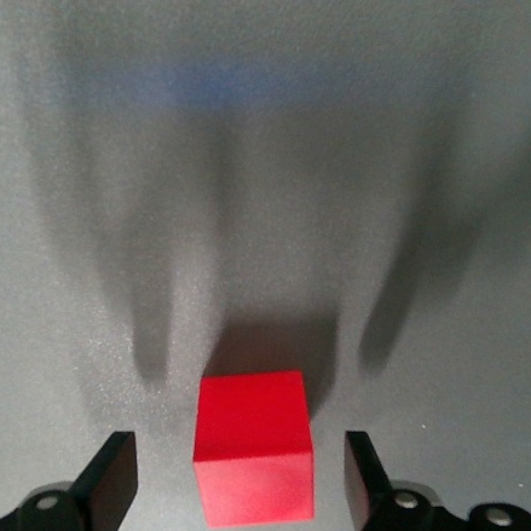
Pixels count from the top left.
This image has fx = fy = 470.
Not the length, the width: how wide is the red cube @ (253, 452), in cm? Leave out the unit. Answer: 3.3
